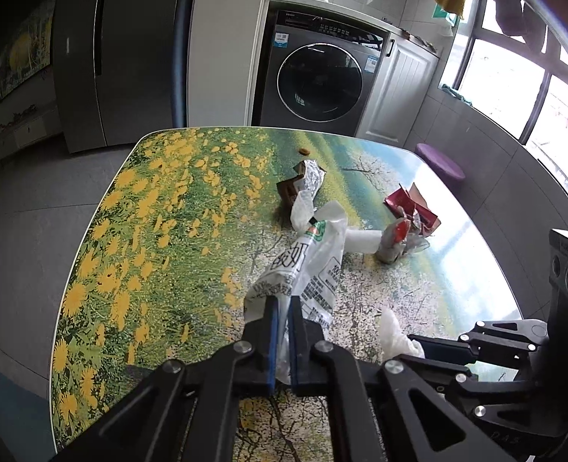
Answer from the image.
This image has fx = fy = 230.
Q1. Point to the small brown crumb, then give the depth in millimetres.
A1. (304,152), 334 mm

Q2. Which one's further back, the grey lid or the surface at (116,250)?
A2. Not found

Q3. Give a pixel on the white printed plastic bag, and its distance along the optical axis in millimetres.
A3. (312,263), 143 mm

Q4. Give the depth of the purple stool relative to the camera. (Unit: millimetres) Leave out the unit.
A4. 817

Q5. Give the pixel coordinates of a washing machine.
A5. (320,74)

